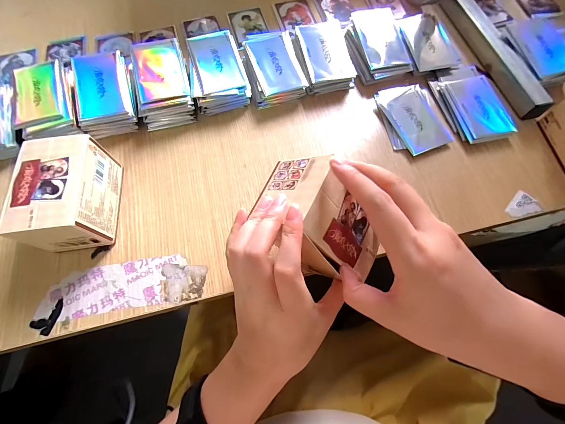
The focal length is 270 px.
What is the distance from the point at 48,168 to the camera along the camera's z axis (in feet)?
0.857

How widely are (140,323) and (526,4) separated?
1.464 m

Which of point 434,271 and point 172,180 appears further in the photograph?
point 172,180

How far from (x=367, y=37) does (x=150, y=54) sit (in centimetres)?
29.8

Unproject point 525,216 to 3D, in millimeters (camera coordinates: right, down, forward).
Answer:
(278, 5, 309)

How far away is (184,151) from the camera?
34.7cm

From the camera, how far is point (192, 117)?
359 millimetres

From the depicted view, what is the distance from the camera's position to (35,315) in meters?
0.276

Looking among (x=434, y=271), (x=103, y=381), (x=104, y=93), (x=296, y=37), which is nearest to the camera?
(x=434, y=271)

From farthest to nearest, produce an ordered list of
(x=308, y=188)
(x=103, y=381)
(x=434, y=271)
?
1. (x=103, y=381)
2. (x=308, y=188)
3. (x=434, y=271)

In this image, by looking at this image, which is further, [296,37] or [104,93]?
[296,37]

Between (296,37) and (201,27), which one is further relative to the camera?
(201,27)

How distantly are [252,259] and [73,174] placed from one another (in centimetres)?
21.0

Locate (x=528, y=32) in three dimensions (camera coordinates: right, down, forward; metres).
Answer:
(0.341, -0.249, 0.374)

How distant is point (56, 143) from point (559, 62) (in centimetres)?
61.8

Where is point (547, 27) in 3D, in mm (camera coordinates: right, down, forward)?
(368, -256, 374)

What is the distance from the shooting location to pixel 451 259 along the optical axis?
0.155 m

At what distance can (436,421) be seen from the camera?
13.94 inches

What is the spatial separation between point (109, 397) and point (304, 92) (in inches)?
49.22

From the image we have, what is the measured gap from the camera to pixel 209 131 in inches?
14.16

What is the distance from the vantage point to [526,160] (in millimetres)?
336

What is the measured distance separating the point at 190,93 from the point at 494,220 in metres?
0.393

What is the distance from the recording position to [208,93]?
350 mm
